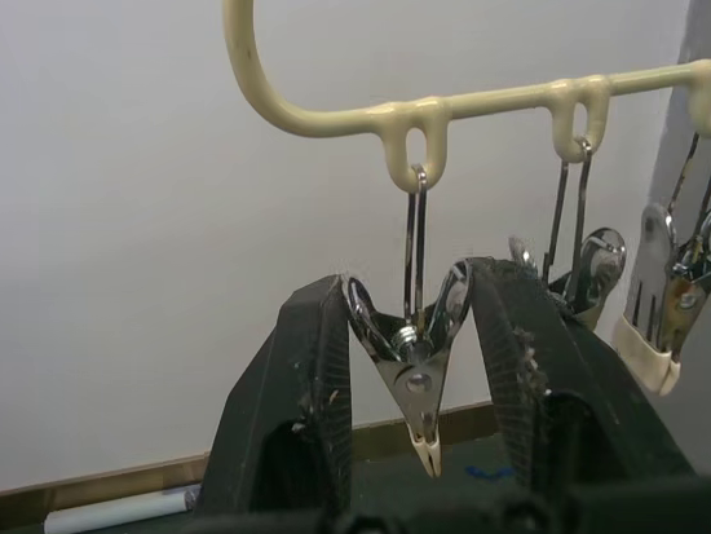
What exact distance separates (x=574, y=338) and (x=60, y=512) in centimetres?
113.5

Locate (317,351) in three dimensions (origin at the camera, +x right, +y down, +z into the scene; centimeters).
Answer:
(-0.6, 1.2, 7.5)

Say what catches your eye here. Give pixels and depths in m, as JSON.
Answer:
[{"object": "end clip", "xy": [411, 358], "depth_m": 0.107}]

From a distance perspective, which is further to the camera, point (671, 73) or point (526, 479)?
point (671, 73)

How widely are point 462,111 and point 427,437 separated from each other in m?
0.078

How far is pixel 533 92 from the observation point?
108mm

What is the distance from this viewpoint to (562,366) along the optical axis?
0.067m

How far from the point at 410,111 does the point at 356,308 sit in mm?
39

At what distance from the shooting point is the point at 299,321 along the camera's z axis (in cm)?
8.3

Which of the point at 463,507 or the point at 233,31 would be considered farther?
the point at 233,31

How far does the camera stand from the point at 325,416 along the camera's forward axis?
7.0 centimetres

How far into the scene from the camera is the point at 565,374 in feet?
0.217

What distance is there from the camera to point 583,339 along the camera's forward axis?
71mm

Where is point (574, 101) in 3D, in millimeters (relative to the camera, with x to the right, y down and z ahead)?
(50, -38, 113)

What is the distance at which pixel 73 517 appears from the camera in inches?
36.81

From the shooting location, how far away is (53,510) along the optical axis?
96.3cm

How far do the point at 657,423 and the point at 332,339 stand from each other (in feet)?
0.153
